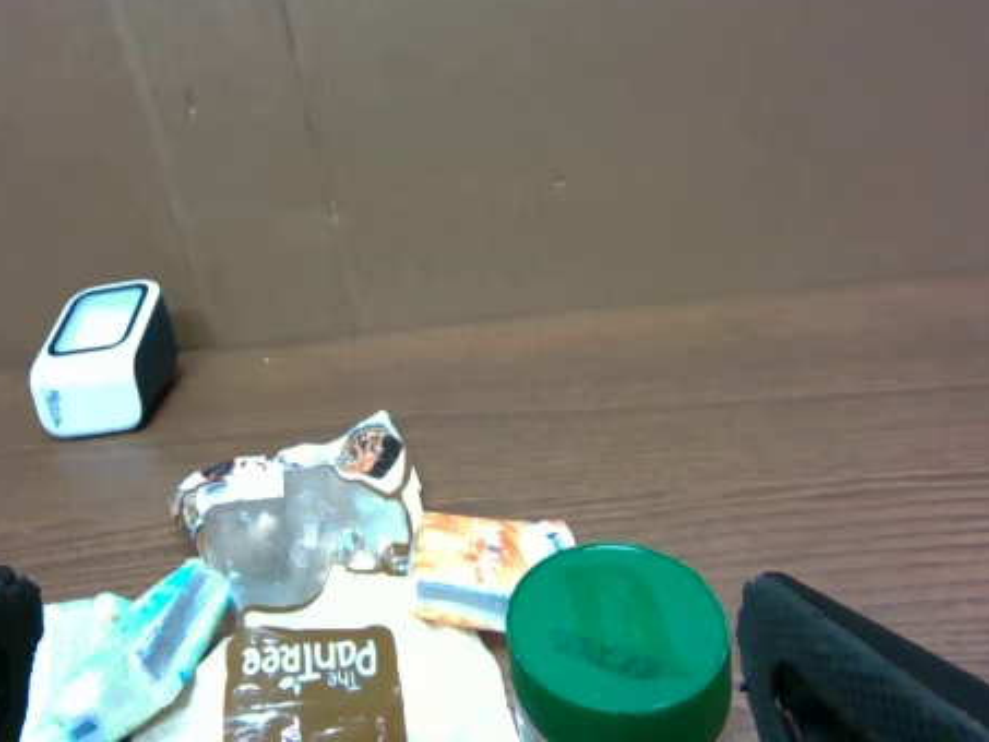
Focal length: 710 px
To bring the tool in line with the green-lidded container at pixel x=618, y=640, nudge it right.
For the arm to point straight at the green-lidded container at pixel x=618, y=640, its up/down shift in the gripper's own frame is 9.4 centimetres down.
